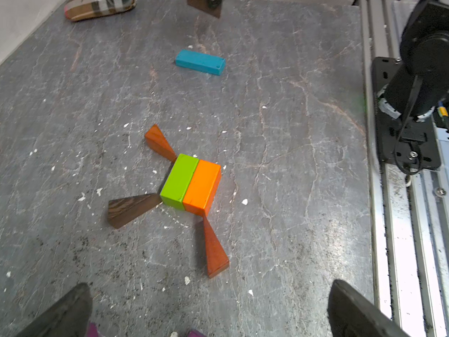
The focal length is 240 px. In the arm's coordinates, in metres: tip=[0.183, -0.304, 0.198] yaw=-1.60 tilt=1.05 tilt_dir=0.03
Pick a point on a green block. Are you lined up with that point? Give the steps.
Green block: at (179, 180)
Going straight down, the gripper lands at: (228, 318)
Offset right in the image ≈ -0.055 m
Offset up in the image ≈ 0.137 m
Image right, in the arm's axes = (cos(yaw), sin(yaw)) = (cos(-1.60), sin(-1.60)) = (-0.029, -1.000)
Image up, in the arm's axes = (-sin(yaw), cos(yaw)) = (1.000, -0.029)
Move = offset right * image right + offset up * image up = -0.055 * (-0.029, -1.000) + 0.137 * (1.000, -0.029) = (0.139, 0.051) m
New position = tip + move = (0.183, -0.304) + (0.139, 0.051) = (0.322, -0.253) m
Length of the move = sqrt(0.139^2 + 0.051^2) = 0.148 m
Lined up (within 0.02 m)? 0.148 >= 0.02, so no
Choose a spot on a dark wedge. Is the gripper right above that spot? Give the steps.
Dark wedge: at (129, 210)
Going straight down, the gripper lands at: (228, 318)
Offset right in the image ≈ -0.114 m
Offset up in the image ≈ 0.104 m
Image right, in the arm's axes = (cos(yaw), sin(yaw)) = (cos(-1.60), sin(-1.60)) = (-0.029, -1.000)
Image up, in the arm's axes = (-sin(yaw), cos(yaw)) = (1.000, -0.029)
Move = offset right * image right + offset up * image up = -0.114 * (-0.029, -1.000) + 0.104 * (1.000, -0.029) = (0.107, 0.111) m
New position = tip + move = (0.183, -0.304) + (0.107, 0.111) = (0.290, -0.193) m
Length of the move = sqrt(0.107^2 + 0.111^2) = 0.154 m
Lined up (within 0.02 m)? 0.154 >= 0.02, so no
